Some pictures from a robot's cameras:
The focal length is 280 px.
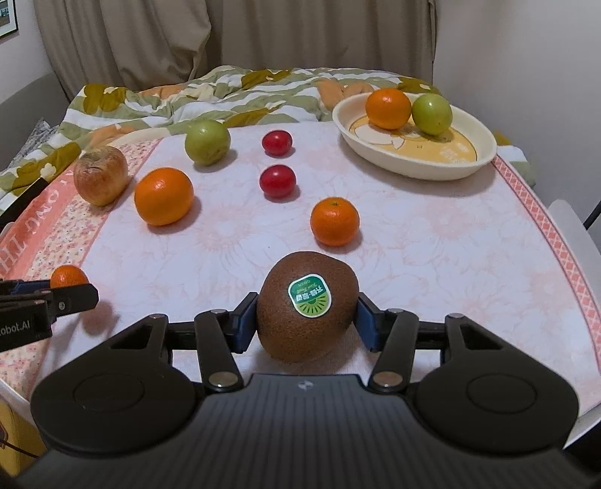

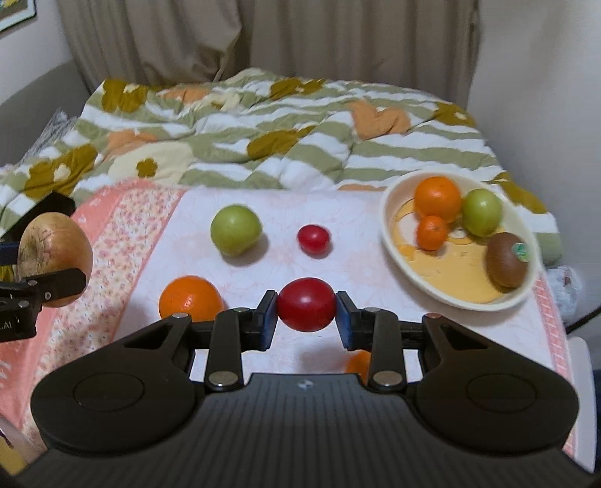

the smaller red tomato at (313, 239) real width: 0.033 meters
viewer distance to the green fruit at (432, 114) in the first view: 0.297 meters
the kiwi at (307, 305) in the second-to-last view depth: 0.116 meters
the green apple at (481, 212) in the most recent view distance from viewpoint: 0.270 meters
